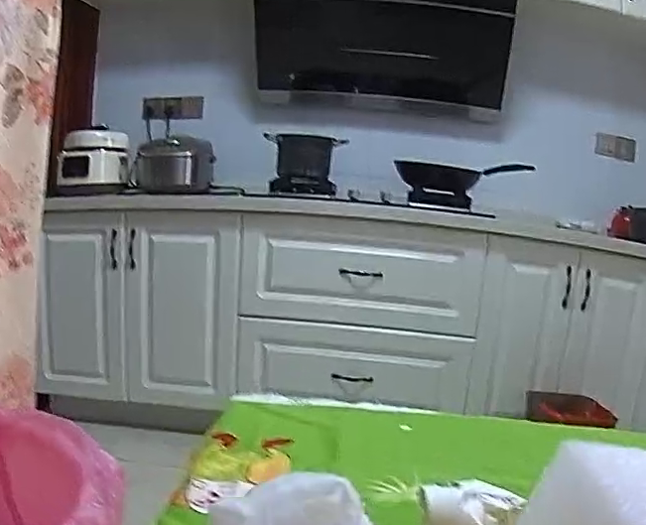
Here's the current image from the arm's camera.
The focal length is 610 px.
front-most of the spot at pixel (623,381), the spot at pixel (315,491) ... spot at pixel (315,491)
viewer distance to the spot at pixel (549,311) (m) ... 1.79
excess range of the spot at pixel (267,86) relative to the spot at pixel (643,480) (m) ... 2.08
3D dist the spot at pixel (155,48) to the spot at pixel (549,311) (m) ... 1.81
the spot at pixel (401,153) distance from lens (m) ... 2.31
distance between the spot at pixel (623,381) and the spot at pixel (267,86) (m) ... 1.62
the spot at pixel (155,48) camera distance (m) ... 2.38
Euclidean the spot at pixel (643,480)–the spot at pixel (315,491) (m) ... 0.12
